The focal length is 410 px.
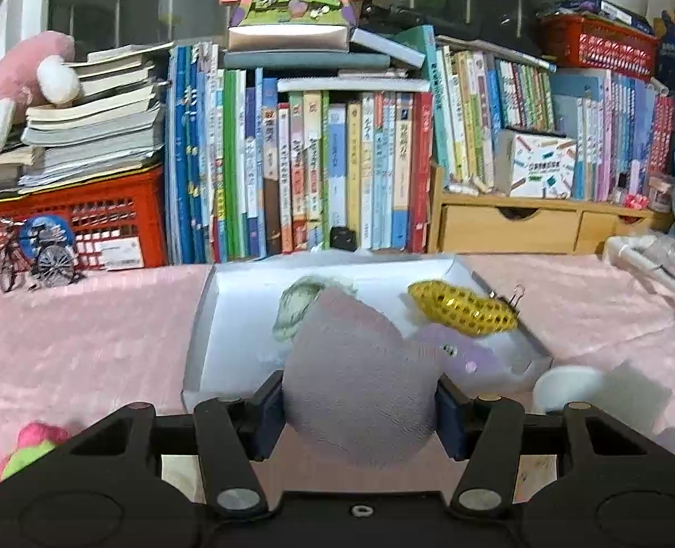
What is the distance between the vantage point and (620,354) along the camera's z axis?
1.172 feet

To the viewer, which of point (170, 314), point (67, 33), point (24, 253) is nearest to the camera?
point (170, 314)

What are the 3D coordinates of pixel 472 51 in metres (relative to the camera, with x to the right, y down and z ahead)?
(0.196, -0.333, 0.525)

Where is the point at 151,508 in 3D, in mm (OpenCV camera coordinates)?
(-30, 37, 53)

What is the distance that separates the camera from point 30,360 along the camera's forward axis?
33.2 centimetres

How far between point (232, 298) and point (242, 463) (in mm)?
394

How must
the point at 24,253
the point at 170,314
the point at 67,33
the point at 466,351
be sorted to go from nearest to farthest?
the point at 466,351 < the point at 170,314 < the point at 24,253 < the point at 67,33

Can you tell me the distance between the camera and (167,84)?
0.440 m

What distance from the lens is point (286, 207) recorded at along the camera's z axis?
1.852 feet

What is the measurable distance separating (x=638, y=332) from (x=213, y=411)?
1.589 feet

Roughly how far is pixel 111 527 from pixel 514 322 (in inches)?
14.01

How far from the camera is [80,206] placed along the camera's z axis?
47.3 cm

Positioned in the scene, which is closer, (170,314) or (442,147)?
(170,314)

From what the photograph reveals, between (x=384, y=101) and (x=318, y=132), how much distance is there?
0.099 m

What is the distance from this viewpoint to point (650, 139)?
564 millimetres

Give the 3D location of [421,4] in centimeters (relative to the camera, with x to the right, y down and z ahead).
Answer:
(15.5, -52.2, 66.1)

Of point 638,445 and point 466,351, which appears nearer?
point 638,445

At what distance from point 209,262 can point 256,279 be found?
0.114 meters

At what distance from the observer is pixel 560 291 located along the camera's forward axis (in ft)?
1.568

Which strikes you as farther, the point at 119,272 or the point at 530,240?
the point at 530,240

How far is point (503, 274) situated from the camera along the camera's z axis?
20.54 inches

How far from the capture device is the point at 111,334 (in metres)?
0.384

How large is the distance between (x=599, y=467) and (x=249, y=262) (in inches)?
17.43
